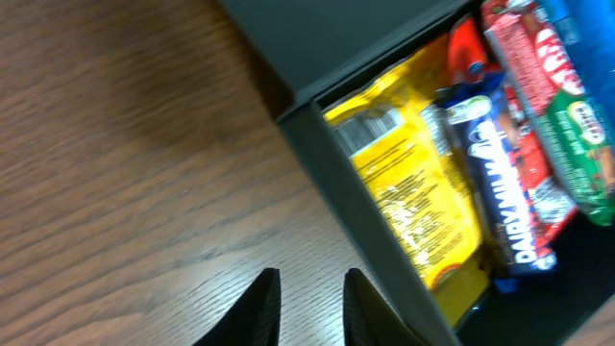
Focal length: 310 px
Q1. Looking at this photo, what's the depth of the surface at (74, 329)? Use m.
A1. 0.181 meters.

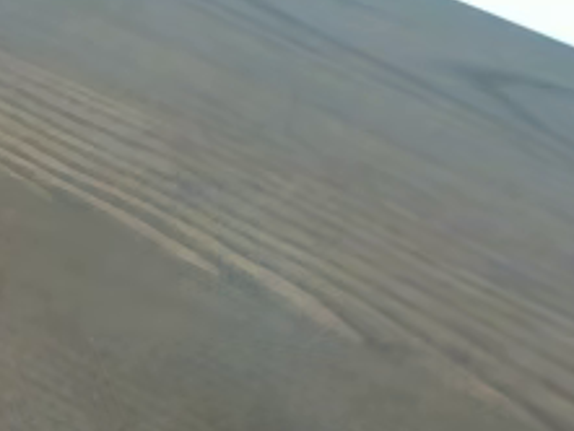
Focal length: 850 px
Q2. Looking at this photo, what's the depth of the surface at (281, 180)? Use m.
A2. 0.394 meters.

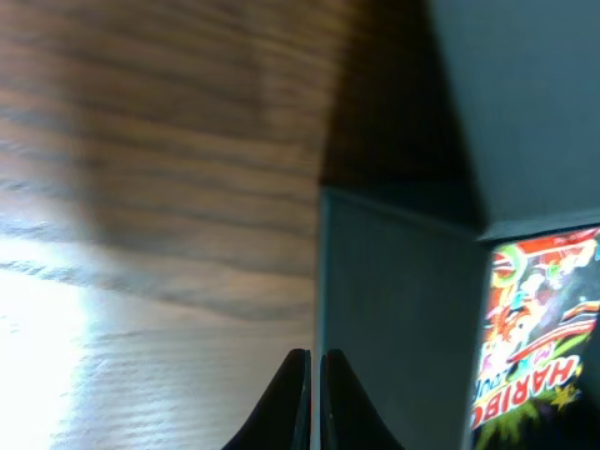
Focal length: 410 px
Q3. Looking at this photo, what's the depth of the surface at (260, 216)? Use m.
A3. 0.153 meters.

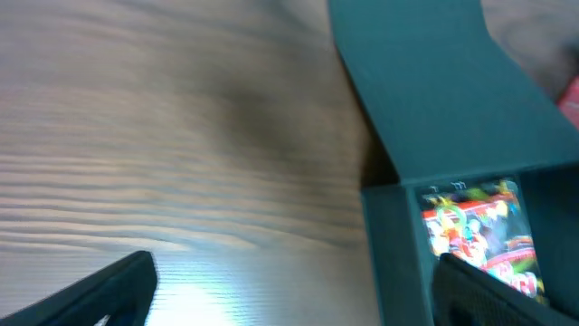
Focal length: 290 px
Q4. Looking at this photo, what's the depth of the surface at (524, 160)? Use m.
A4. 0.247 meters.

